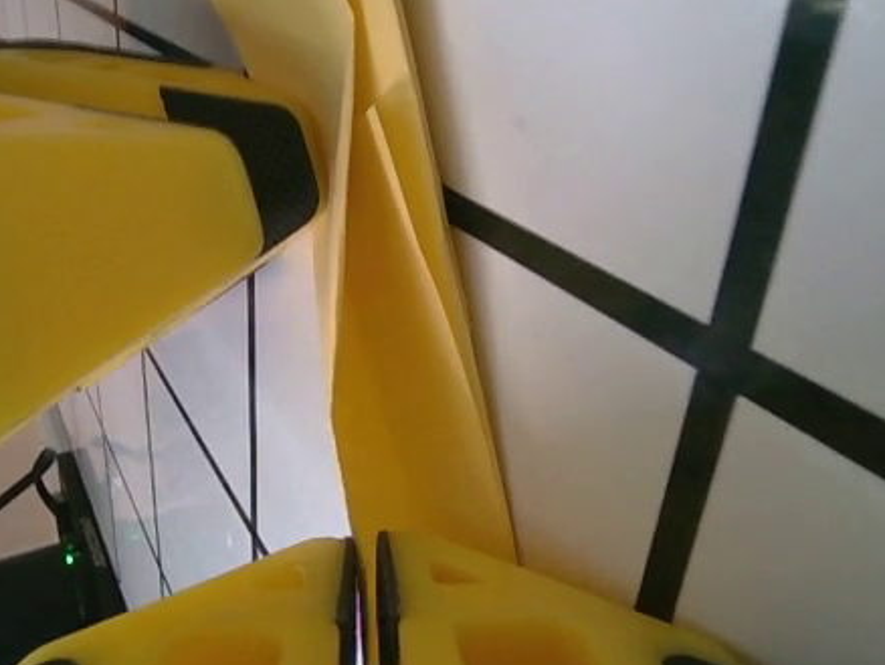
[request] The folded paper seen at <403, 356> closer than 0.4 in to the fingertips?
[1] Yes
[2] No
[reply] [2]
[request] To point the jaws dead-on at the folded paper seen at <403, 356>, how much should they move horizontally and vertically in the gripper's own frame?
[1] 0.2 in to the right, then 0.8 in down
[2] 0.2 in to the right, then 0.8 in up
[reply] [2]
